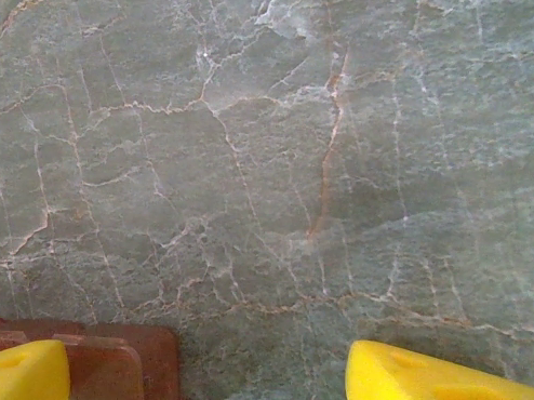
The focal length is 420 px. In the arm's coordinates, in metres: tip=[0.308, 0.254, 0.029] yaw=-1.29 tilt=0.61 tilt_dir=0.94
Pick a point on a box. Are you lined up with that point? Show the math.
Box: at (127, 378)
Where the gripper would land, going straight down: (228, 344)
Offset right in the image ~ -0.017 m
Offset up in the image ~ -0.004 m
Image right, in the arm's axes = (cos(yaw), sin(yaw)) = (cos(-1.29), sin(-1.29)) = (0.277, -0.961)
Image up, in the arm's axes = (-sin(yaw), cos(yaw)) = (0.961, 0.277)
Move = offset right * image right + offset up * image up = -0.017 * (0.277, -0.961) + (-0.004) * (0.961, 0.277) = (-0.009, 0.015) m
New position = tip + move = (0.308, 0.254) + (-0.009, 0.015) = (0.299, 0.269) m
Length of the move = sqrt((-0.009)**2 + 0.015**2) = 0.017 m
Lined up (within 0.02 m)? 0.017 < 0.02, so yes
